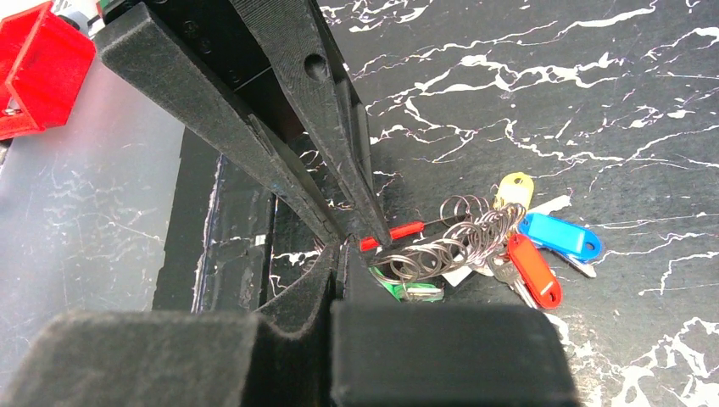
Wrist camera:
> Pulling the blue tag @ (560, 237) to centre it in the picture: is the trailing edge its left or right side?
right
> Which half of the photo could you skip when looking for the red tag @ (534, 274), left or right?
left
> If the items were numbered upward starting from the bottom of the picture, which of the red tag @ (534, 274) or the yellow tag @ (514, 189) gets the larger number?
the yellow tag
